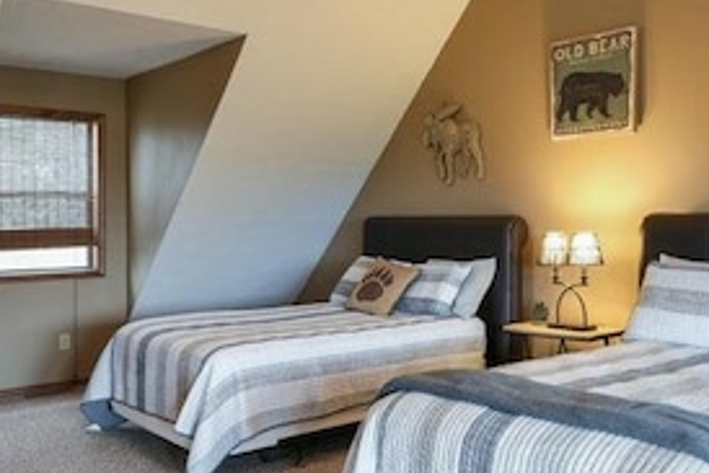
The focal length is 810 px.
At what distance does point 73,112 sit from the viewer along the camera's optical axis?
606 centimetres

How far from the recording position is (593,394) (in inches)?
94.1

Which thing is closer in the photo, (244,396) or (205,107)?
(244,396)

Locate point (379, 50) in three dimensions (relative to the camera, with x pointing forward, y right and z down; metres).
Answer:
(5.10, 0.17, -1.17)

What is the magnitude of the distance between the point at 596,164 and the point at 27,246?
3.99 meters

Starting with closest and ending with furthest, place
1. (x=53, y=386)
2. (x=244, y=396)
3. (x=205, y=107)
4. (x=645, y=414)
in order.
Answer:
(x=645, y=414) < (x=244, y=396) < (x=205, y=107) < (x=53, y=386)

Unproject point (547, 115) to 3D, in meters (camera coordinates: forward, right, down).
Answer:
(4.64, 1.13, -0.71)

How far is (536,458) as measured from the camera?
212 centimetres

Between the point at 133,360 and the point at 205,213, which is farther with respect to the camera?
the point at 205,213

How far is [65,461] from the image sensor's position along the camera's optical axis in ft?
14.0

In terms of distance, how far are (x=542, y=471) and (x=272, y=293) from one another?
4467 millimetres

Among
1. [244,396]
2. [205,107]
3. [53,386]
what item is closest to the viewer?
[244,396]

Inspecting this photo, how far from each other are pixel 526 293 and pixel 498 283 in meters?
0.20

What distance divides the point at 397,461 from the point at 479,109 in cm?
301

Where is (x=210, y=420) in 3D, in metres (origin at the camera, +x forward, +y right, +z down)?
(3.70, -0.62, 0.82)

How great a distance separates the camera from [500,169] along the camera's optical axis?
496cm

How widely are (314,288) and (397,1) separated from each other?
8.15 feet

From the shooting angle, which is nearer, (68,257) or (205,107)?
(205,107)

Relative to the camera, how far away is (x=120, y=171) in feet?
20.4

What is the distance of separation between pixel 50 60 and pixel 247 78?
1.57 m

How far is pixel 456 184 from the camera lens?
5.26 meters

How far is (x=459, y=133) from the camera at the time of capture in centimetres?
514

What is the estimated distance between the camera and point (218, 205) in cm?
547
